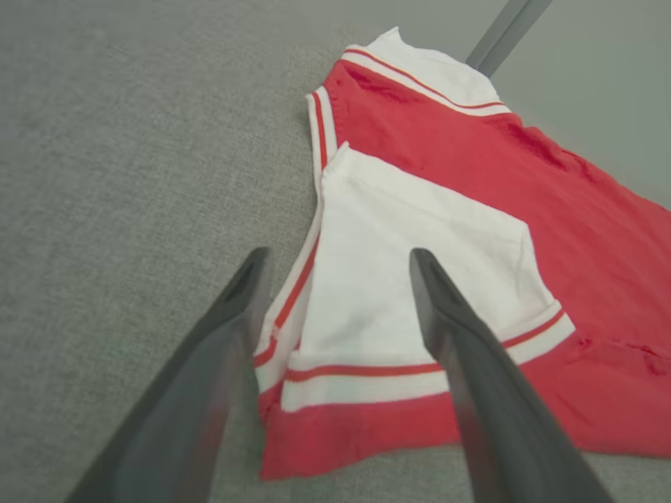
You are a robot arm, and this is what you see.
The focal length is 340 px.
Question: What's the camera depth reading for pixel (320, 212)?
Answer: Roughly 164 mm.

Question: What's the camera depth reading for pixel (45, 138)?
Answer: Roughly 134 mm.

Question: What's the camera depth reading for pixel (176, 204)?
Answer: Roughly 142 mm.

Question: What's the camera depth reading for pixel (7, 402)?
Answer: Roughly 98 mm.

